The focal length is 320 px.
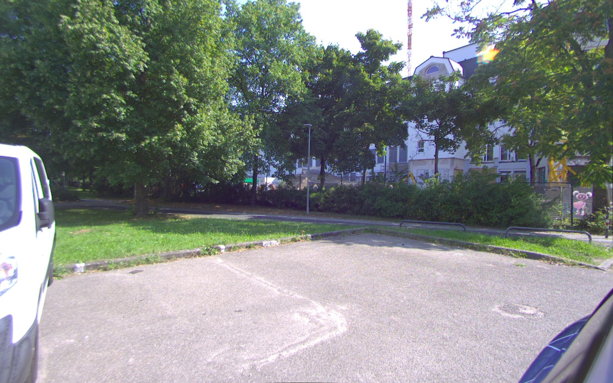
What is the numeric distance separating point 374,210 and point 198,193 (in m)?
16.2

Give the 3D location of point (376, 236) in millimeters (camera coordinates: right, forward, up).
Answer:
(2150, 9238, -1352)

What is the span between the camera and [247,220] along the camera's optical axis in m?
11.9

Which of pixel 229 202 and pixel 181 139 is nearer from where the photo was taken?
pixel 181 139

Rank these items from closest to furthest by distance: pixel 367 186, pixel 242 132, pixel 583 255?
pixel 583 255
pixel 242 132
pixel 367 186

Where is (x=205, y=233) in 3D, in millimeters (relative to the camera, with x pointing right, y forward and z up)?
(-2613, 8569, -1194)

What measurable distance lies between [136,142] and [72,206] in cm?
1054

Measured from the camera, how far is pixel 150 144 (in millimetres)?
10759

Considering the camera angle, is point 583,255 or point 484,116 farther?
point 484,116

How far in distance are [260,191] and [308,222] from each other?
10086 millimetres

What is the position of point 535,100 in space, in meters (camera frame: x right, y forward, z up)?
(8.60, 11.69, 3.09)

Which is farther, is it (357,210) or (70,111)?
(357,210)

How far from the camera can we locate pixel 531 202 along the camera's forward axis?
492 inches

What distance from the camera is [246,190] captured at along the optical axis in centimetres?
2242

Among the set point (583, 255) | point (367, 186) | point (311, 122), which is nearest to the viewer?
point (583, 255)

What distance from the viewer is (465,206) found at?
13.5 meters

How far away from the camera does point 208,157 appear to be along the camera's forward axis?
12449 millimetres

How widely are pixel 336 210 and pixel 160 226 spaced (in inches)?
389

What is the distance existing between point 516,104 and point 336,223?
976cm

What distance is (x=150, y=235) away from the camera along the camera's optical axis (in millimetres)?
7962

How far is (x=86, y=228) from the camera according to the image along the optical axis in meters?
9.24

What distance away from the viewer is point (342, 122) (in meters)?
18.2

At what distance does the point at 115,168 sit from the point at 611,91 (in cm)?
1651
